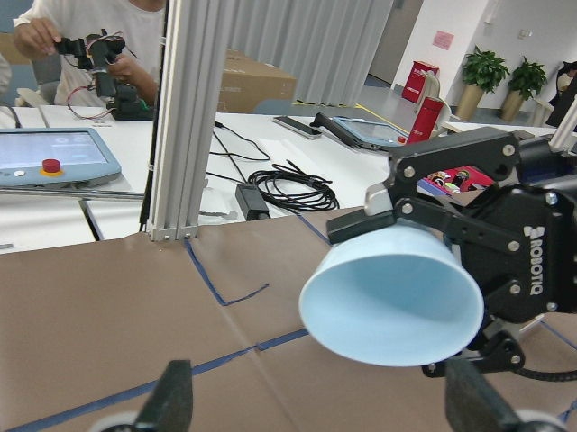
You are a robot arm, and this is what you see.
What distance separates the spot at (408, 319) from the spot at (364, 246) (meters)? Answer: 0.057
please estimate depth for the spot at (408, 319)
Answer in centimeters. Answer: 22.5
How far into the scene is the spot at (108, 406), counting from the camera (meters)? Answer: 0.377
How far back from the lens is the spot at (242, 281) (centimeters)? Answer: 56.9
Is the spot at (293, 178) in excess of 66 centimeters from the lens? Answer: Yes.
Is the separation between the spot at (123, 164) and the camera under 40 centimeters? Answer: No.
